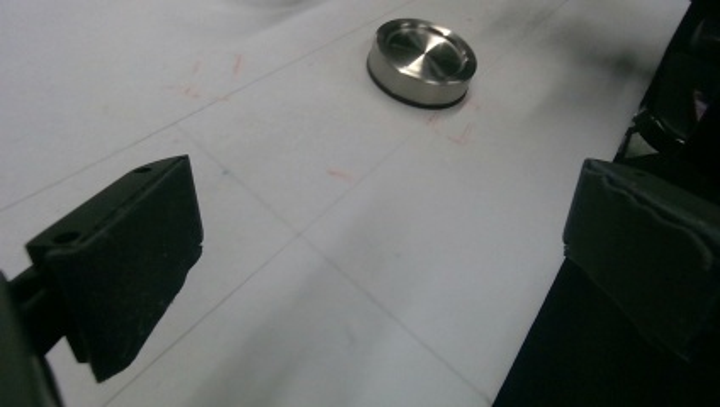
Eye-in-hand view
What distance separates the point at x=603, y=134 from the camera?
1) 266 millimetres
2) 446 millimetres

1) 266 millimetres

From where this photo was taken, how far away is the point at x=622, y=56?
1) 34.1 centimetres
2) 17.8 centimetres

1) 34.1 centimetres

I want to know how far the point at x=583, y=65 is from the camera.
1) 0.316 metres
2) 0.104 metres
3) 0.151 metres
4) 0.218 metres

1) 0.316 metres

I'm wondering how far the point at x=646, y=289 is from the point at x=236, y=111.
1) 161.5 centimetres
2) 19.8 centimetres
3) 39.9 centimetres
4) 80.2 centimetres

2) 19.8 centimetres

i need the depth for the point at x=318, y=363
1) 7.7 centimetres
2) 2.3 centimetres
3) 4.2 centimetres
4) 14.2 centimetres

4) 14.2 centimetres

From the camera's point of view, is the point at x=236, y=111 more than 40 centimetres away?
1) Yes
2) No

2) No

